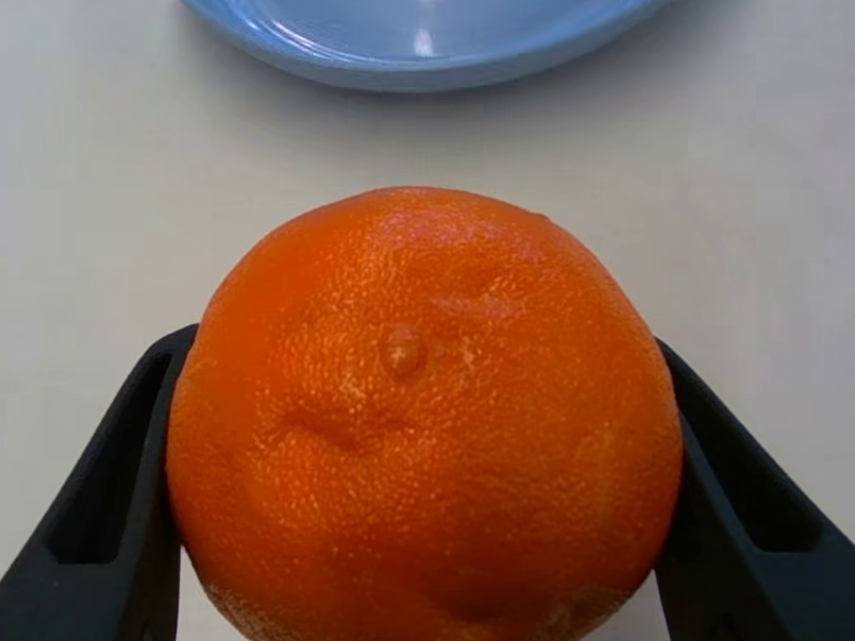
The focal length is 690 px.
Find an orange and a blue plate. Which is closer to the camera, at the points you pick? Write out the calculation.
Orange: at (425, 445), depth: about 7.1 cm
Blue plate: at (359, 36), depth: about 23.0 cm
Depths: 7.1 < 23.0
Closer: orange
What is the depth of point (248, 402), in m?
0.079
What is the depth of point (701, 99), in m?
0.202
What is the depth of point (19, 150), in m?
0.240
